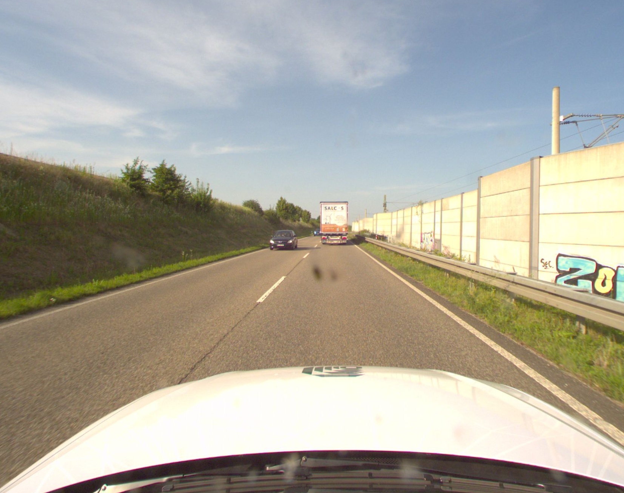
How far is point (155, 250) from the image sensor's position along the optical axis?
18.9m

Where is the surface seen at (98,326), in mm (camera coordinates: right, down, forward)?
(-3282, 1215, 5896)

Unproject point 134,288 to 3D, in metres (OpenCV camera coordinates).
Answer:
(-4.50, 1.04, 9.58)

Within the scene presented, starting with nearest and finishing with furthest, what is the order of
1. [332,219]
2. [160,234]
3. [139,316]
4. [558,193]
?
[139,316], [558,193], [160,234], [332,219]

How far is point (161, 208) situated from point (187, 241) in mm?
5485

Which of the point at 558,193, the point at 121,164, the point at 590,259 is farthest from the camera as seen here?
the point at 121,164

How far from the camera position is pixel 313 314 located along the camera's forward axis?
650 cm

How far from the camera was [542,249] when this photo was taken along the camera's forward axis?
41.7ft

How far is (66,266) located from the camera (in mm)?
12781

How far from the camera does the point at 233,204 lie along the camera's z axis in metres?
55.9

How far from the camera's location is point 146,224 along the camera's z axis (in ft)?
71.8

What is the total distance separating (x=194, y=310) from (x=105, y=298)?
8.62 feet

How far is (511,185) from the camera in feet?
48.1

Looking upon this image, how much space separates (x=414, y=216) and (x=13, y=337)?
3961 centimetres

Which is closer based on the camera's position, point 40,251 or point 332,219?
point 40,251

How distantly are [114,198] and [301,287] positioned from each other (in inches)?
697

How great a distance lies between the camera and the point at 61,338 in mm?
5263

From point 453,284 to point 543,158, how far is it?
6932mm

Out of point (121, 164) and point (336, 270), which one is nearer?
point (336, 270)

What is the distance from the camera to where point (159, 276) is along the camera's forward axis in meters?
11.9

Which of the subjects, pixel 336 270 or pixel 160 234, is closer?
pixel 336 270

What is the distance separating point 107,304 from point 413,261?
1117cm

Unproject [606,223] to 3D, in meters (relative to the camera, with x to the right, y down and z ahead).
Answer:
(8.89, -0.70, 10.69)
